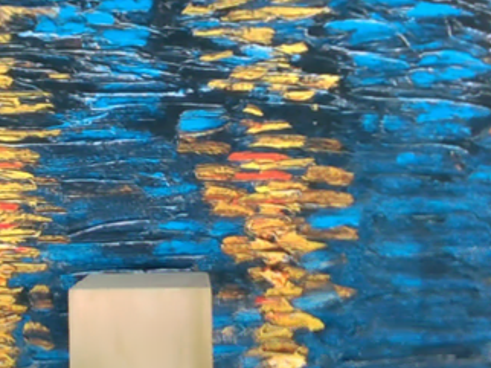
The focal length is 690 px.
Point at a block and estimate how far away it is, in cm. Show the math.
Position in the image: (141, 359)
Edge pixels: (71, 340), (211, 337)
Size in pixels = sqrt((211 - 71)^2 + (340 - 337)^2) = 140 px
Physical size: about 5.7 cm
Distance = focal length * physical size / size in pixels = 690 * 5.7 / 140 = 28.1 cm
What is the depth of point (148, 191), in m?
0.336
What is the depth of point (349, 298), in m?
0.332
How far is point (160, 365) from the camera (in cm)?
27.9
